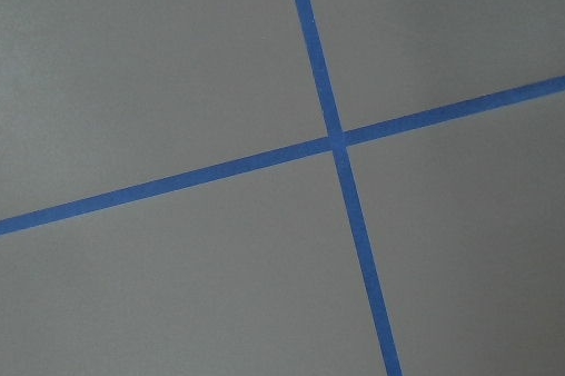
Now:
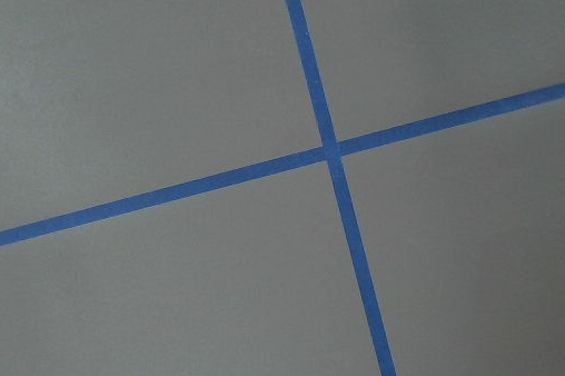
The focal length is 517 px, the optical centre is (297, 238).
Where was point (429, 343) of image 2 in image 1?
[434, 336]
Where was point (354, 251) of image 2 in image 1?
[359, 243]
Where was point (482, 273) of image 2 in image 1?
[488, 265]
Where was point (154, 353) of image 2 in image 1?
[155, 344]
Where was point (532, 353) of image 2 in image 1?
[537, 346]
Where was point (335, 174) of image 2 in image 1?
[340, 164]
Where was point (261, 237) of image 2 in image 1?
[265, 228]
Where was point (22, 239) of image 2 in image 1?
[22, 228]
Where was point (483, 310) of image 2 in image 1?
[488, 303]
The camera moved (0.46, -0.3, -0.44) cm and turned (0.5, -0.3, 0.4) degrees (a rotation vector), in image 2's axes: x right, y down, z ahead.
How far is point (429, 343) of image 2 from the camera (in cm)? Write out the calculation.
Same point in image 1: (434, 336)
Lens distortion: small
Corrected for the turn = (434, 336) rotated by (-0.5, 0.3, -0.4) degrees = (438, 340)
Parallax in x = 438 - 429 = 9 px, too small to triangulate
Depth by eye ~ 35.7 cm
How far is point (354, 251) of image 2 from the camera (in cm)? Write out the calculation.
Same point in image 1: (359, 243)
Lens distortion: small
Corrected for the turn = (359, 243) rotated by (-0.5, 0.3, -0.4) degrees = (362, 247)
Parallax in x = 362 - 354 = 8 px, too small to triangulate
Depth by eye ~ 35.6 cm
